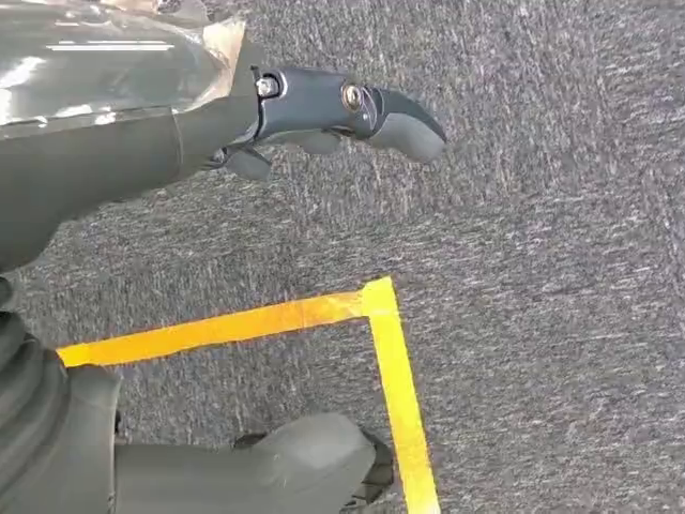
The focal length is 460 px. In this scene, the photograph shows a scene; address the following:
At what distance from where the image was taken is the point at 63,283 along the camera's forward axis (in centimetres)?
43.5

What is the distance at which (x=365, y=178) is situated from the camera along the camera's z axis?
1.361 feet

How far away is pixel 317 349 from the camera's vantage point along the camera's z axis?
1.329 ft

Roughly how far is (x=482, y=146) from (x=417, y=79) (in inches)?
3.32

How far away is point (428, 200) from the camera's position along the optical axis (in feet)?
1.345

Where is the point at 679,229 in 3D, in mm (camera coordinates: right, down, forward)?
(287, -23, 389)

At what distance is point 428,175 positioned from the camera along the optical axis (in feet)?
1.349

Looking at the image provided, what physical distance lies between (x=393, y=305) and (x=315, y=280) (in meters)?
0.073

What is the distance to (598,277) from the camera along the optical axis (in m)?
0.393

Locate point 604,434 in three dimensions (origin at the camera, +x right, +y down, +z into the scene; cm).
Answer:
(22.0, 14.9, 38.4)

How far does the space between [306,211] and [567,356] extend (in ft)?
0.850

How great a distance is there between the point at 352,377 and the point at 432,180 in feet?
0.618

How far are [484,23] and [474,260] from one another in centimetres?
21.7

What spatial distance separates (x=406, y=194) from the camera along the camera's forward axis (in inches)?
16.21

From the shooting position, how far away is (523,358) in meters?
0.394

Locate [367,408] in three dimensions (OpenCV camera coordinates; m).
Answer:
(0.022, 0.132, 0.398)

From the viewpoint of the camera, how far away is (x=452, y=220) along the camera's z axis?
0.407 metres

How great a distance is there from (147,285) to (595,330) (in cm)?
40.2
